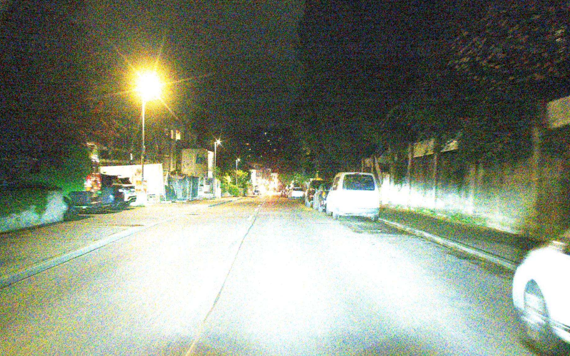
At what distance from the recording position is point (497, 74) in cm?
1492

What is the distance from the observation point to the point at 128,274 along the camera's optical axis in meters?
8.04

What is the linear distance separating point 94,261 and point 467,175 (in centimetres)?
1225

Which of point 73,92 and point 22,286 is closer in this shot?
point 22,286

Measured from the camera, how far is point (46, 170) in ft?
56.5

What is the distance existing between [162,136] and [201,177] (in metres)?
7.07

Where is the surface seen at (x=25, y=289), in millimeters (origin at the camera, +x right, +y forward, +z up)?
(-3600, 6995, -1472)

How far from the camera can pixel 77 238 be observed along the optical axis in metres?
11.4

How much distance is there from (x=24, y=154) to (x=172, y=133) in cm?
4764

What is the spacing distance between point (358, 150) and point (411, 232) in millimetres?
25491

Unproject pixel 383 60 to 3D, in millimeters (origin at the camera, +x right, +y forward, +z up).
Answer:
(4344, 21965, 4903)

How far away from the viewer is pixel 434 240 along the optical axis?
12.7m

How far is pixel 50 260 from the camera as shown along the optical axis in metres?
8.82

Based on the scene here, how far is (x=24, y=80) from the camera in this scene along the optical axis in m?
13.4

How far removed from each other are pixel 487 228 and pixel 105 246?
10.1 m

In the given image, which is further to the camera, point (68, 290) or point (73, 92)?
point (73, 92)

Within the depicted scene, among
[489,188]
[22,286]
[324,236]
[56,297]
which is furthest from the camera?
[489,188]

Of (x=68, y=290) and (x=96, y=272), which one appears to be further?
(x=96, y=272)

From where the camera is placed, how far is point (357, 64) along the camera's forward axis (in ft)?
73.2

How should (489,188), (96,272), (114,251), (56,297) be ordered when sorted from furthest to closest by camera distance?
(489,188) → (114,251) → (96,272) → (56,297)

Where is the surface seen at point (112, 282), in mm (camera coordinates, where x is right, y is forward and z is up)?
(-2523, 7363, -1463)

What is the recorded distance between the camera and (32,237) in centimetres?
1140

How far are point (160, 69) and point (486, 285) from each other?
147 ft
